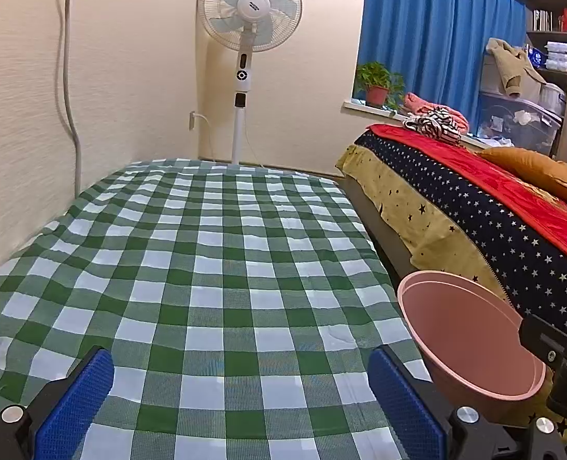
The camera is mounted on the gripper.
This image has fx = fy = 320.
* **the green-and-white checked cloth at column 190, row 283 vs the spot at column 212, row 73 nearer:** The green-and-white checked cloth at column 190, row 283
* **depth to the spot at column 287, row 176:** 68.3 cm
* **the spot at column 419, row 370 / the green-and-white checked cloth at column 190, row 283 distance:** 24.4 cm
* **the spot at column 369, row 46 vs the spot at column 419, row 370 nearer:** The spot at column 419, row 370
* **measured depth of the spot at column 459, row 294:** 45.8 cm
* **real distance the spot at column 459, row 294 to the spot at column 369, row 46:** 218.3 cm
